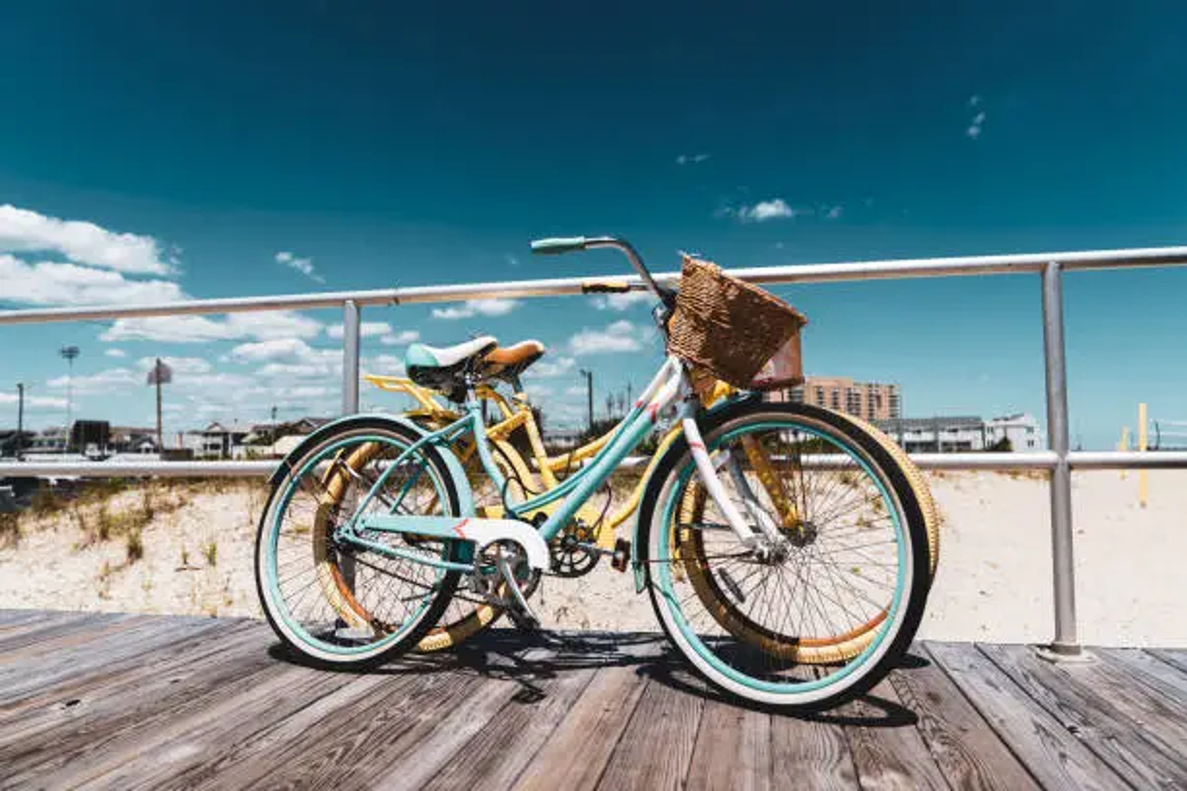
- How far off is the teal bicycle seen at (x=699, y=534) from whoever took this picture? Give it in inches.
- 87.2in
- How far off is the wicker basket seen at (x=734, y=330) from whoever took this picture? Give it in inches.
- 76.5in
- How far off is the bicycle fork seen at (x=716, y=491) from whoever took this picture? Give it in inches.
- 80.0in
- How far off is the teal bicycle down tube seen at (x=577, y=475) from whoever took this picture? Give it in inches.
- 87.7in
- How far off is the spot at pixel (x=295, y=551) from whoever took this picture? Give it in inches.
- 98.6in
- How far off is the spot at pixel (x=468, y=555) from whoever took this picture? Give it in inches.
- 89.7in
